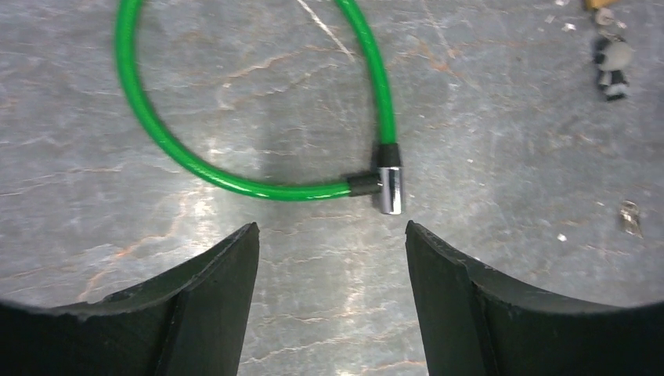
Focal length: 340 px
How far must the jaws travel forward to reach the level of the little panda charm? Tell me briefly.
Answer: Close to 20.8 cm.
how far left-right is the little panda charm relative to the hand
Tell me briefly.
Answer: For the little panda charm: 25.5 cm to the right.
